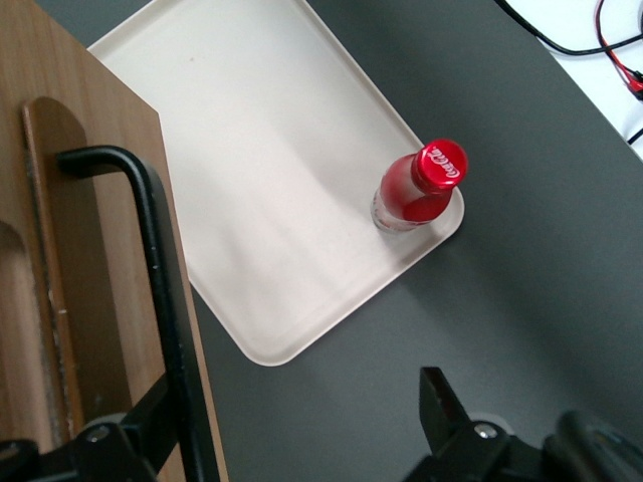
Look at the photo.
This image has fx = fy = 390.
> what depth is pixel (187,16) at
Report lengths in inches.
16.2 inches from the camera.
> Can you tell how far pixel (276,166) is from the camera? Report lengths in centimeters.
About 40.3 centimeters from the camera.
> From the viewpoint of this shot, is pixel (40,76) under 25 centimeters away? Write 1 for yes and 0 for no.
1
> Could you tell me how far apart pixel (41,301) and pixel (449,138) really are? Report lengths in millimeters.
I'd say 376 millimeters.
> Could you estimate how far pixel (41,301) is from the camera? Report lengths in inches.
4.9 inches or so.
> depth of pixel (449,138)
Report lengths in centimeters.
I'd estimate 40.2 centimeters.
